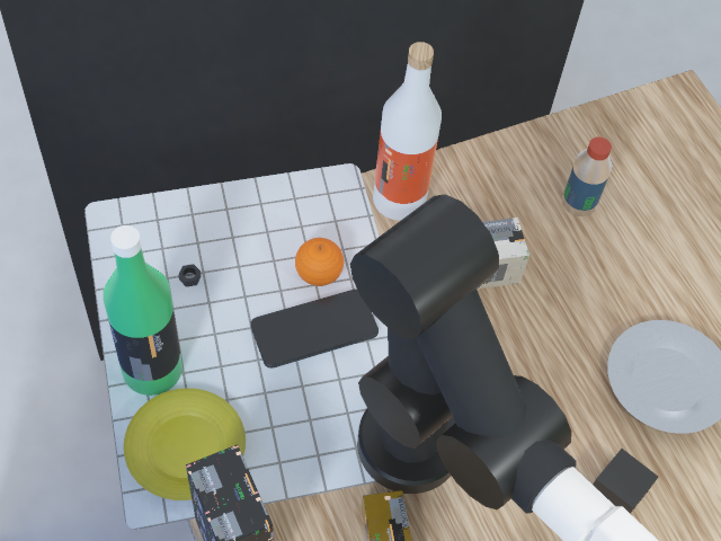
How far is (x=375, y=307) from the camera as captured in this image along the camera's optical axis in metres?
1.132

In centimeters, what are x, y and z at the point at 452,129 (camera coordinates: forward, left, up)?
(222.7, -17.7, 27.2)

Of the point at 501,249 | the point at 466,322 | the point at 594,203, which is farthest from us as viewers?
the point at 594,203

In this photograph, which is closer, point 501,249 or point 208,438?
point 208,438

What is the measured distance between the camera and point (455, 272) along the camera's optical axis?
1083 millimetres

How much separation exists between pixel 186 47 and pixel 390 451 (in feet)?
2.377

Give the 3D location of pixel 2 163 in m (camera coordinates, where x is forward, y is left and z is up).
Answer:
(2.648, 0.819, 0.244)

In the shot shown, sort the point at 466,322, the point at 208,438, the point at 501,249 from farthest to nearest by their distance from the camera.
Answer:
the point at 501,249 → the point at 208,438 → the point at 466,322

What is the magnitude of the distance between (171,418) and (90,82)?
0.573 metres

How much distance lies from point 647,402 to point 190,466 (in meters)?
0.605

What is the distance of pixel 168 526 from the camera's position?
2218 mm

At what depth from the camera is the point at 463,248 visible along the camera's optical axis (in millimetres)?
1086

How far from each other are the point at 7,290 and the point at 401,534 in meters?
1.419

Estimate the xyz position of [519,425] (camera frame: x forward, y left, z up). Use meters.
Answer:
(1.193, -0.164, -0.160)

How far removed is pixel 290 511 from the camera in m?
1.382

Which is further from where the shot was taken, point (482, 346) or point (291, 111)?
point (291, 111)

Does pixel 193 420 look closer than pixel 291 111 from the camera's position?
Yes

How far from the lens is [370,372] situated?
4.153ft

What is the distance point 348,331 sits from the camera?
150.7 cm

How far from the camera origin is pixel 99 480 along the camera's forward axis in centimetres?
225.9

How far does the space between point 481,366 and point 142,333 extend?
407 mm

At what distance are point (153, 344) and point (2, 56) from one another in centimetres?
171.3

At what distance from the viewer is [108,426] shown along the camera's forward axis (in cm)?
232.0
